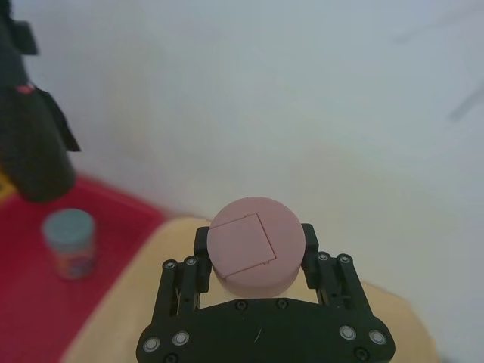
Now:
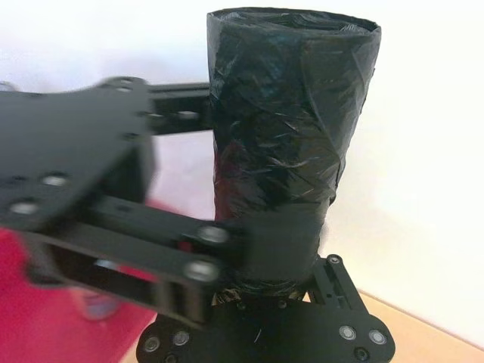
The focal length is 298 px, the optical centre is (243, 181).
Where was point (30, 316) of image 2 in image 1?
[15, 279]
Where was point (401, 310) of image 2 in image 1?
hidden
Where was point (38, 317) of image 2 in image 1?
[22, 279]
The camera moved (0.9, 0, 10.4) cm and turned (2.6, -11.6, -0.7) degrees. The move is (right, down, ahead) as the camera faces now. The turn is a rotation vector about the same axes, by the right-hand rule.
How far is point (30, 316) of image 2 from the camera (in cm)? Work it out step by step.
In image 1: (15, 279)
Lens distortion: small
Corrected for the turn = (15, 279) rotated by (-2.6, 11.6, 0.7) degrees = (95, 279)
Shift in x = 95 - 30 = 65 px
Pixels from centre = 95 - 243 = -148 px
Depth = (focal length * move right - pixels from centre * move ahead) / shift = (298 * 0.9 - (-148) * 10.4) / 65 = (268.2 - (-1539.2)) / 65 = 1807.4 / 65 = 27.8 cm
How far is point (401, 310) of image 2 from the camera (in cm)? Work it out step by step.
In image 1: hidden, so can't triangulate
Estimated depth ≈ 25.8 cm
